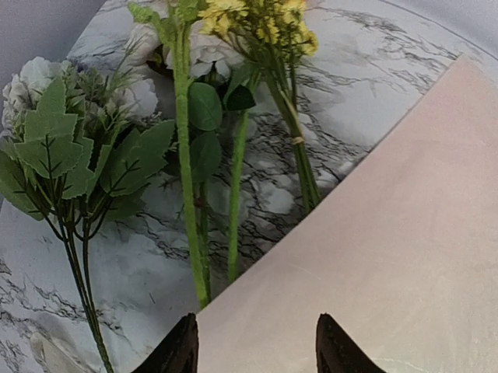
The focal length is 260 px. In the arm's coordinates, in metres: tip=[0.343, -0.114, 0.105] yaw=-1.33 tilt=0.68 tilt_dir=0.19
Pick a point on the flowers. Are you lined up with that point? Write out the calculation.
Flowers: at (187, 155)
Going straight down, the gripper lands at: (251, 294)
Offset right in the image ≈ -0.043 m
Offset up in the image ≈ 0.094 m
Image right, in the arm's axes = (cos(yaw), sin(yaw)) = (cos(-1.33), sin(-1.33)) = (0.238, -0.971)
Image up, in the arm's axes = (-sin(yaw), cos(yaw)) = (0.971, 0.238)
Move = offset right × image right + offset up × image up = -0.043 × (0.238, -0.971) + 0.094 × (0.971, 0.238) = (0.081, 0.064) m
Goal = tip + move = (0.343, -0.114) + (0.081, 0.064) = (0.424, -0.050) m
Length of the move = √(0.081² + 0.064²) = 0.103 m
Lined up (within 0.02 m)? 0.103 ≥ 0.02, so no
